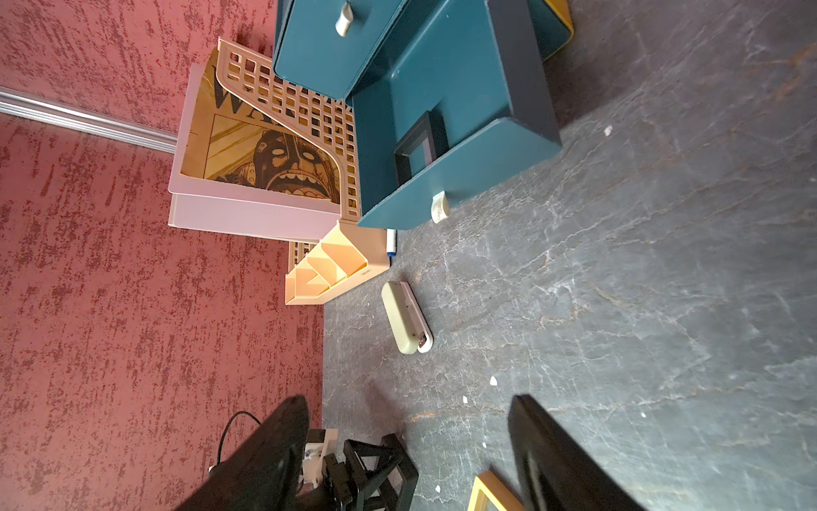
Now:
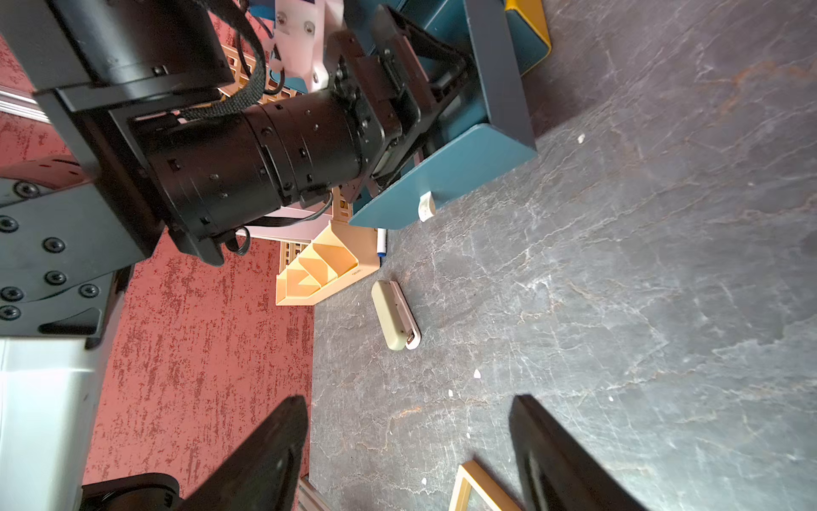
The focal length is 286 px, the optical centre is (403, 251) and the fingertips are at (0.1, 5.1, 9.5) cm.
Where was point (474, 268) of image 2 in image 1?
[489, 269]
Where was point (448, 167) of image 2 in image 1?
[463, 165]
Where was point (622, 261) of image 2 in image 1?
[656, 265]
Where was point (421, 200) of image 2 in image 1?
[434, 200]
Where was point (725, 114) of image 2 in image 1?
[781, 100]
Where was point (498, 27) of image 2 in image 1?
[518, 10]
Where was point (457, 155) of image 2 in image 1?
[473, 152]
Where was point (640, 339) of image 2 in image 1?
[677, 351]
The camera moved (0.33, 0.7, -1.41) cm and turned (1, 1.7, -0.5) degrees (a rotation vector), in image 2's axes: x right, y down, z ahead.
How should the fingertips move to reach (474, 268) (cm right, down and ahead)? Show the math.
Match in image 1: (489, 269)
Lens distortion: small
Corrected for the turn = (489, 269) rotated by (-1, -1.7, 0.5) degrees = (480, 275)
Parallax in y = 275 - 268 = 7 px, too small to triangulate
Estimated depth ≈ 33.7 cm
Right of the camera ≈ 8.4 cm
Down from the camera ≈ 1.8 cm
From the fingertips = (right, down, depth) - fingertips = (8.4, 1.8, 33.7) - (0.1, 5.1, 9.5) = (8.3, -3.3, 24.2) cm
Between the fingers? no
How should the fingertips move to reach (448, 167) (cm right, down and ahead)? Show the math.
Match in image 1: (463, 165)
Lens distortion: small
Corrected for the turn = (463, 165) rotated by (-1, -1.7, 0.5) degrees = (455, 171)
Parallax in x = 455 - 448 = 7 px, too small to triangulate
Estimated depth ≈ 21.8 cm
Right of the camera ≈ 3.4 cm
Down from the camera ≈ -6.0 cm
From the fingertips = (right, down, depth) - fingertips = (3.4, -6.0, 21.8) - (0.1, 5.1, 9.5) = (3.3, -11.1, 12.3) cm
Between the fingers? no
